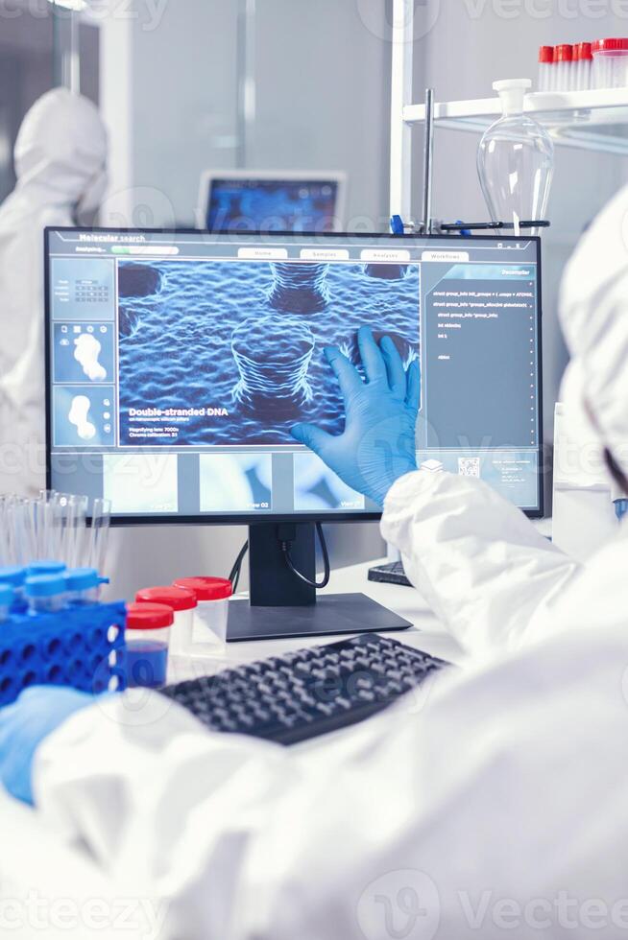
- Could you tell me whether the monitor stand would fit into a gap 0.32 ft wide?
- No.
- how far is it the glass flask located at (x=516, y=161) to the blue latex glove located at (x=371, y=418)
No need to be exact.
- 2 ft.
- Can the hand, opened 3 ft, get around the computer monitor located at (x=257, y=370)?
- Yes.
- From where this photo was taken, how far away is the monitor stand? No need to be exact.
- 6 ft.
